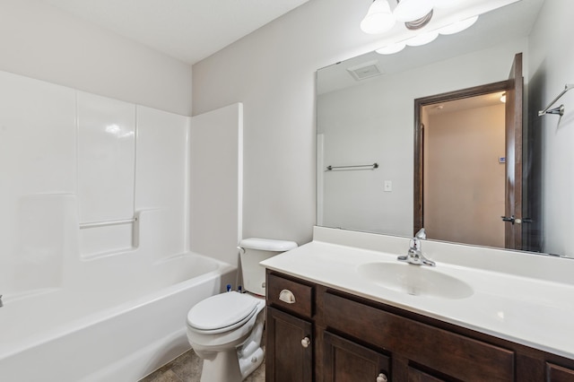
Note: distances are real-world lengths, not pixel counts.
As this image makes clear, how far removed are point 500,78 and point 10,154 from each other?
9.36 ft

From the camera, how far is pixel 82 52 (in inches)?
74.8

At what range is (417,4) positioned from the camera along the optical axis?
1.10 metres

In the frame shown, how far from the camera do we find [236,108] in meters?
2.04

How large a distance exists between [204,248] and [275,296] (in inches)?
57.6

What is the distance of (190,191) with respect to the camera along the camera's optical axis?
251cm

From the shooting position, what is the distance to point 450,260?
112cm

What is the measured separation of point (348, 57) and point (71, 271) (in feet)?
8.19

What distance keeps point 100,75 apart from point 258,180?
1.64 m

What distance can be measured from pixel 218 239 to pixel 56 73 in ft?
5.99

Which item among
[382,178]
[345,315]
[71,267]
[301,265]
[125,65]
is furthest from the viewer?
[125,65]

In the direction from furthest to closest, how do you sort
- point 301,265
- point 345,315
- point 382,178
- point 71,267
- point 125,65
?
point 125,65 > point 71,267 > point 382,178 > point 301,265 > point 345,315

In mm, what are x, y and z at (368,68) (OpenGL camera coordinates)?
(497, 749, -1414)

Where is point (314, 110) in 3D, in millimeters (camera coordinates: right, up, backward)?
(194, 569, -1637)

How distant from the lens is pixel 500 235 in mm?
1060

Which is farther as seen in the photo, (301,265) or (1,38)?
(1,38)

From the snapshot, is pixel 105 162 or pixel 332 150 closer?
pixel 332 150

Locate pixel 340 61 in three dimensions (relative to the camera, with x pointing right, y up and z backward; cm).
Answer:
(35, 84, -150)

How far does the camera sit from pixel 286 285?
1.06 m

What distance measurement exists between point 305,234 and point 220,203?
0.94 m

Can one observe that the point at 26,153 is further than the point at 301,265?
Yes

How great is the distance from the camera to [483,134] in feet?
3.59

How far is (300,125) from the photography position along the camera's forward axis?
170 centimetres
